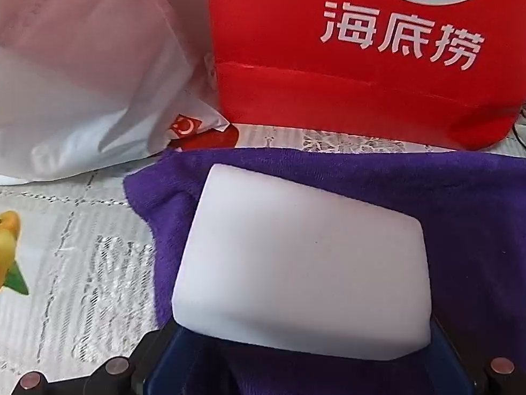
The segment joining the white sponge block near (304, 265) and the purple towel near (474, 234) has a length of 15.4 centimeters.
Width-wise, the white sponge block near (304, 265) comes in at 5.3 centimeters.
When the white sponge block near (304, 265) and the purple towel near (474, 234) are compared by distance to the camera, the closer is the white sponge block.
